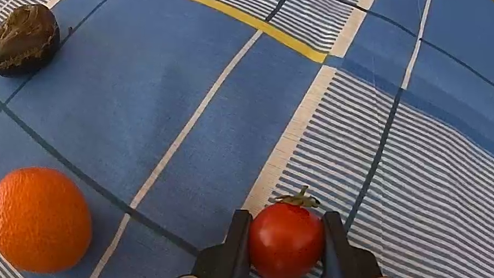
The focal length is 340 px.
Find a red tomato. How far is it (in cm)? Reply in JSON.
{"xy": [285, 232], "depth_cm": 10.2}
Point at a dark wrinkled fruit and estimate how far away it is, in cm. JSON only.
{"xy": [24, 42], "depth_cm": 12.4}
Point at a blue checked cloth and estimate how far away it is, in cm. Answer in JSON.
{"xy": [260, 37], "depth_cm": 16.6}
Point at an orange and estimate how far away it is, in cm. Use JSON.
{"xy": [40, 214], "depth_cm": 8.2}
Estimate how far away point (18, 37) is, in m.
0.123
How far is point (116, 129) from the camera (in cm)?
13.2
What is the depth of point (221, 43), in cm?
16.1
